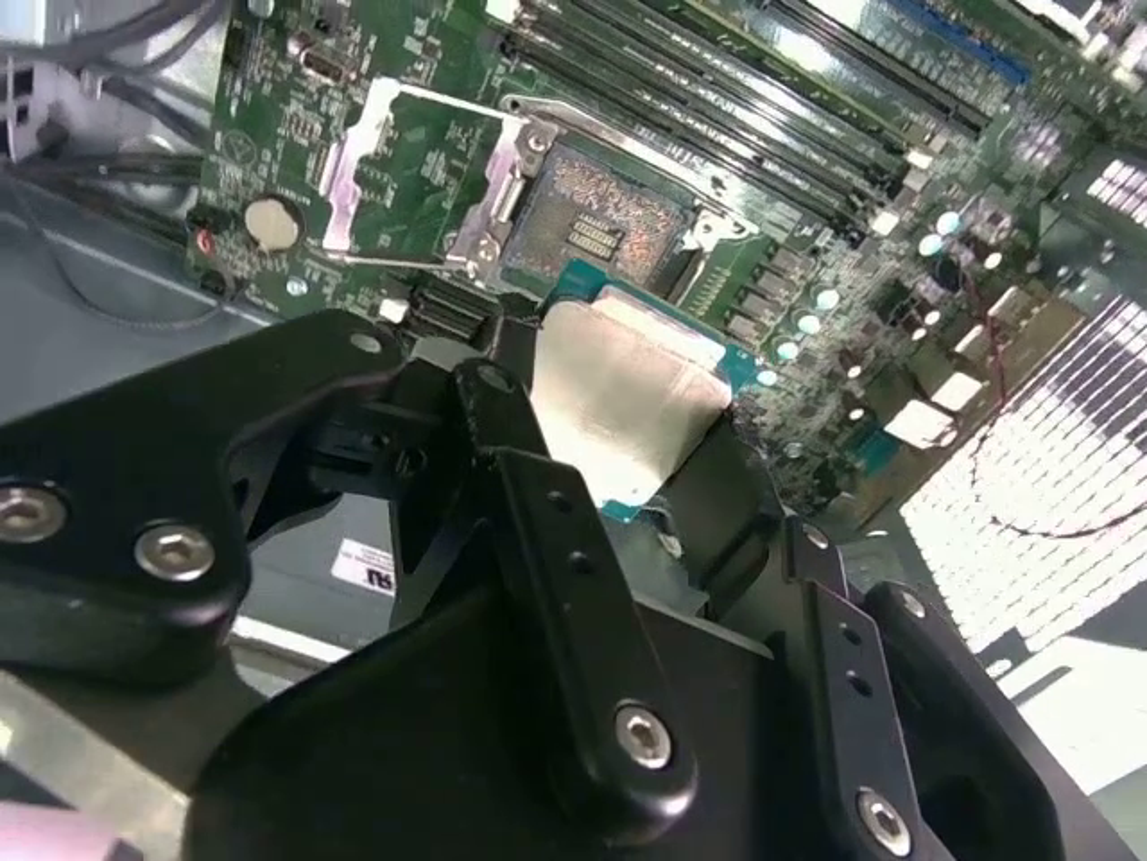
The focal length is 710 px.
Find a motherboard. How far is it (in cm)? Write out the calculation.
Location: (830, 178)
Endpoints: (190, 255), (1038, 255)
Size in pixels = 1038 - 190 = 848 px
True size ≈ 33.2 cm
Distance from the camera = focal length · true size / size in pixels = 710 · 33.2 / 848 = 27.8 cm
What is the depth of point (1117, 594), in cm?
20.2
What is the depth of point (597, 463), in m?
0.155
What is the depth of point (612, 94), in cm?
24.3
